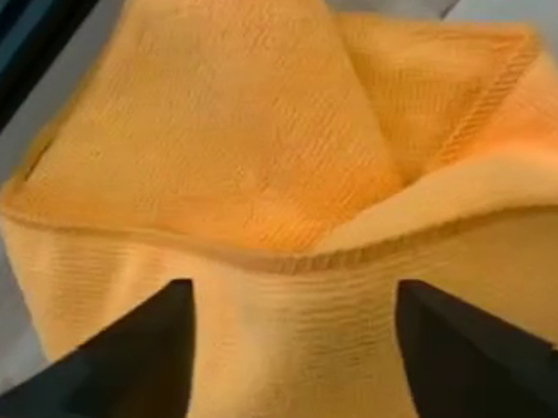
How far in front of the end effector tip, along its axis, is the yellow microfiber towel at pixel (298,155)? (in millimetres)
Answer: 58 mm.
